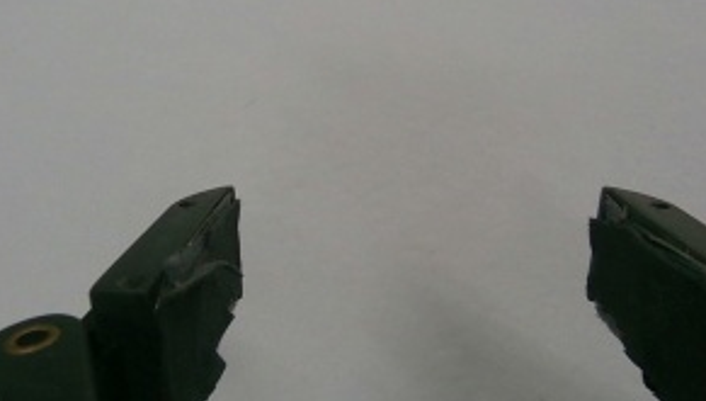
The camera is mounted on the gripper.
How much is the distance from the surface at column 530, row 156 to the surface at column 474, row 377?
A) 307 mm B) 70 mm C) 641 mm D) 147 mm
B
nearer the camera? the surface at column 474, row 377 or the surface at column 530, row 156
A) the surface at column 530, row 156 B) the surface at column 474, row 377
B
By what amount is the surface at column 202, row 105 deeper than the surface at column 493, row 363?
A) 77 mm B) 28 mm C) 47 mm D) 128 mm
C
Is it the surface at column 459, row 151 or the surface at column 103, row 314 that's closer to the camera?
A) the surface at column 459, row 151 B) the surface at column 103, row 314
B
